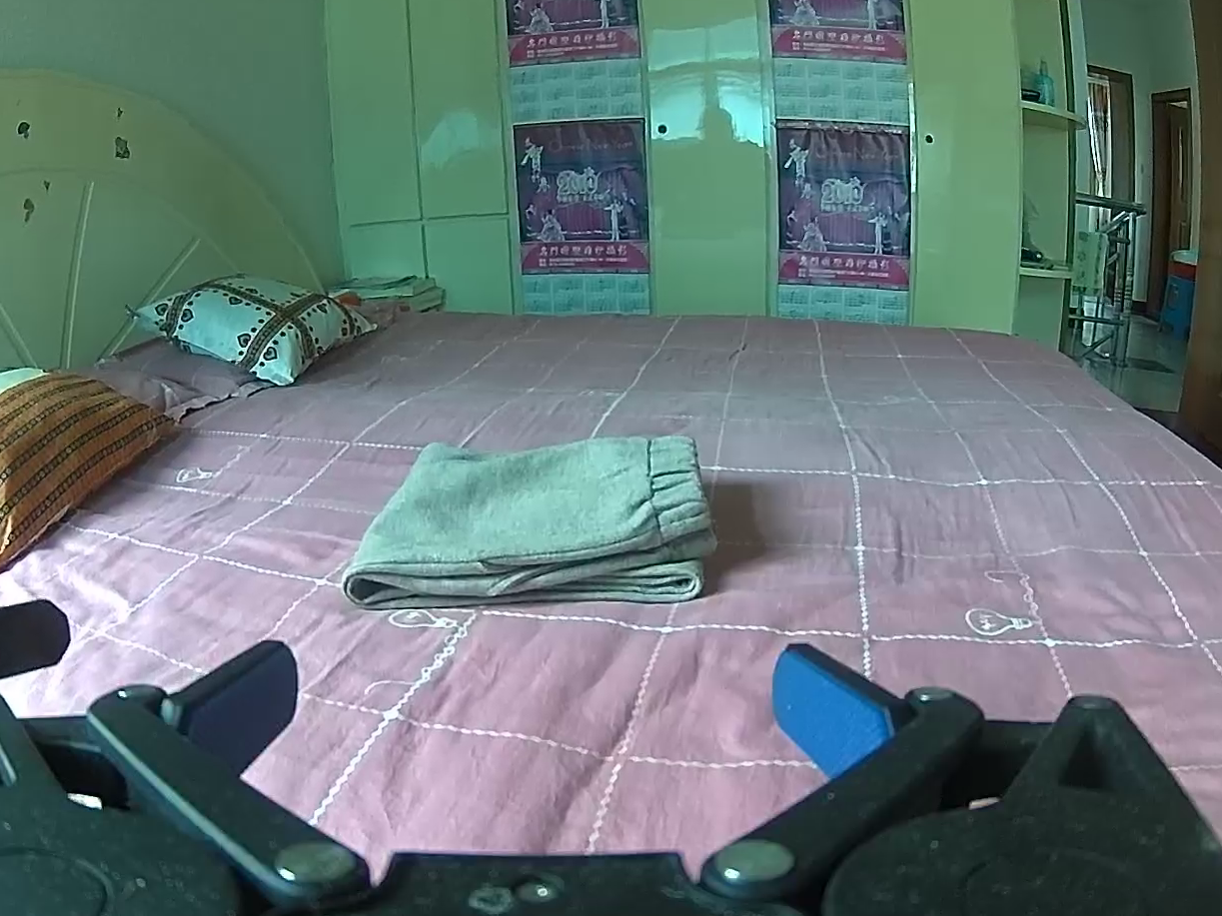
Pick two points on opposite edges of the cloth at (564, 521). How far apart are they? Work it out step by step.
True size ≈ 30.0 cm
Edges: (370, 526), (710, 518)
Apparent size = √((710 - 370)² + (526 - 518)²) = 340 px
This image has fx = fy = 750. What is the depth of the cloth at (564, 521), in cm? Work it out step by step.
Depth = focal length · true size / apparent size = 750 · 30.0 / 340 = 66.2 cm
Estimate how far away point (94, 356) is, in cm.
131.5
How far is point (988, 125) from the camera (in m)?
1.658
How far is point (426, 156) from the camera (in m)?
2.110
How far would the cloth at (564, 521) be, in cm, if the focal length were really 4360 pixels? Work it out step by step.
Depth = focal length · true size / apparent size = 4360 · 30.0 / 340 = 384.7 cm
